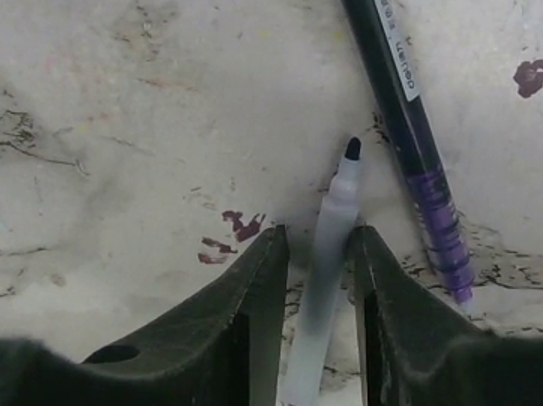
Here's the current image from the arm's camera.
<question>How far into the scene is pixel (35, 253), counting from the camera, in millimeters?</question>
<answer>~165 millimeters.</answer>
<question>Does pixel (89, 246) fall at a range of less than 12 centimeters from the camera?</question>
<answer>No.</answer>
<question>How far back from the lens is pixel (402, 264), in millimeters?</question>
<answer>~154 millimeters.</answer>
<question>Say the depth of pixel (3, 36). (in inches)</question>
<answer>~5.4 inches.</answer>
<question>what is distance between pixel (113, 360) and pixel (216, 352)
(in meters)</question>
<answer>~0.014 meters.</answer>
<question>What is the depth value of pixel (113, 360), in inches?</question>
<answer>~2.9 inches.</answer>
